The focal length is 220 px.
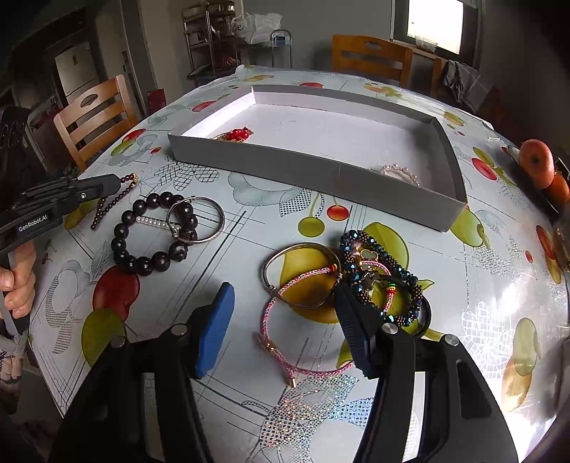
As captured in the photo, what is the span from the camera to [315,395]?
0.09 meters

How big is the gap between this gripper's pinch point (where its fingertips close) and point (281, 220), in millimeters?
60

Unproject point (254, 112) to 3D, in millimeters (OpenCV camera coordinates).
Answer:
(-44, -190, 304)

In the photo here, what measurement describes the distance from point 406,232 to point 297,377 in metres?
0.13

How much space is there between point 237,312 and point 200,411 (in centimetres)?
6.7

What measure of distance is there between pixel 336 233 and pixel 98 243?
22.3 cm

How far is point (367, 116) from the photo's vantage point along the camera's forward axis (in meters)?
0.27

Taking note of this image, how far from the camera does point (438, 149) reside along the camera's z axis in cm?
20.4

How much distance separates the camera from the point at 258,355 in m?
0.11

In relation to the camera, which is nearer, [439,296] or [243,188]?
[439,296]

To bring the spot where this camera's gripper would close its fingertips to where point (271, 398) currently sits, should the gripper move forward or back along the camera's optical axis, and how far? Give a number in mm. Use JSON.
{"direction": "back", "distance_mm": 37}

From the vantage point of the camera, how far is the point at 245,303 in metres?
0.13

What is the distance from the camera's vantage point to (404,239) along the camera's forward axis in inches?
5.95

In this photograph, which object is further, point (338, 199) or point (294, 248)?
point (338, 199)

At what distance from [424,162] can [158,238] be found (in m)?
0.29

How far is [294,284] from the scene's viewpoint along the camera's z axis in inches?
5.29

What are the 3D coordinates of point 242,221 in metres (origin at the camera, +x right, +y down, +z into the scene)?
(-0.031, -0.009, 0.169)

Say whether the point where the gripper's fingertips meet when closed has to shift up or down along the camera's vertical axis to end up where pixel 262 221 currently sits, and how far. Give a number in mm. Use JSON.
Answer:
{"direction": "up", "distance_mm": 46}

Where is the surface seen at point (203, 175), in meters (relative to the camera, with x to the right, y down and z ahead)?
(-0.080, -0.060, 0.210)

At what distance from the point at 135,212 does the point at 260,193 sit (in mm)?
120

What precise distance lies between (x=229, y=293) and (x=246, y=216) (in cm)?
7.6

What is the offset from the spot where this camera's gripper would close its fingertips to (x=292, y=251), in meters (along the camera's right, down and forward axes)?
(0.006, -0.025, 0.020)

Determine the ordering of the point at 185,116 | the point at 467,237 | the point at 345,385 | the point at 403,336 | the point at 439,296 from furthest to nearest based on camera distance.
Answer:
the point at 185,116 > the point at 467,237 > the point at 439,296 > the point at 345,385 > the point at 403,336

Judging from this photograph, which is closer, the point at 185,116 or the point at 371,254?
the point at 371,254

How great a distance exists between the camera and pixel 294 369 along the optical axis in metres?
0.10

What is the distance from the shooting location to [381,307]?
0.394ft

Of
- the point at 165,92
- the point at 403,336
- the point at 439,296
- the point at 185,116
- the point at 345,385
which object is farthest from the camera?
the point at 165,92
